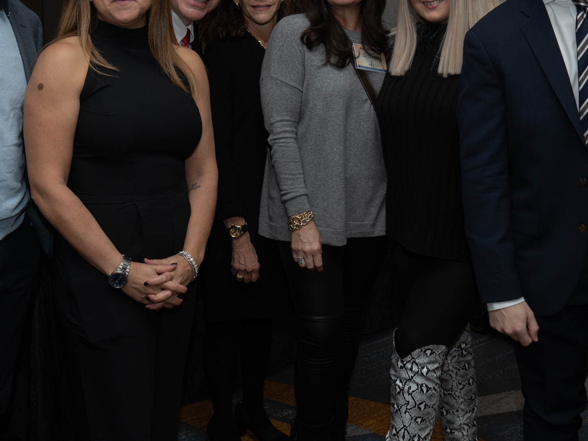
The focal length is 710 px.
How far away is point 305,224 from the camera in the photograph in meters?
2.09

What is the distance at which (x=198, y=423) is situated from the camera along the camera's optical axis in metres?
2.87

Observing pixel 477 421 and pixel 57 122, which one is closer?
pixel 57 122

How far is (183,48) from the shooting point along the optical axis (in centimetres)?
181

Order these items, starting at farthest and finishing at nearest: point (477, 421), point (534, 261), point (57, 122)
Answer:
point (477, 421) > point (534, 261) > point (57, 122)

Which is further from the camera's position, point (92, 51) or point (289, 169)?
point (289, 169)

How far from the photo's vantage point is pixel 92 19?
1654 mm

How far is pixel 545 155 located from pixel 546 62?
23 cm

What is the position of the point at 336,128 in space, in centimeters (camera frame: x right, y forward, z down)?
(12, 208, -27)

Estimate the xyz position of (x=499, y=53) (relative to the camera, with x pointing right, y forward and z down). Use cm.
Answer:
(50, 176, -41)

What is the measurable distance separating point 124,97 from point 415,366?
1107 millimetres

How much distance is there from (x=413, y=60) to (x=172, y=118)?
2.59ft

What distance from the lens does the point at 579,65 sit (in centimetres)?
175

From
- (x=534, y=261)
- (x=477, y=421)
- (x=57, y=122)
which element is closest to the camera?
(x=57, y=122)

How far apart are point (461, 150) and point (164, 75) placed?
2.56ft

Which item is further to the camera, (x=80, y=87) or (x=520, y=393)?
(x=520, y=393)

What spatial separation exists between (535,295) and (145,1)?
121cm

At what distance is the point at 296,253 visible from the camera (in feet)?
6.95

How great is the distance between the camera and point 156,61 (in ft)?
5.60

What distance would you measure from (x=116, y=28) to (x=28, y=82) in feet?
0.83

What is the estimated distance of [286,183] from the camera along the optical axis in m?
2.09

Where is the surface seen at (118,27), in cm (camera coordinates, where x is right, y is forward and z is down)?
(-42, 165, -46)

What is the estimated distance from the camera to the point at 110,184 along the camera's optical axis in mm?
1635
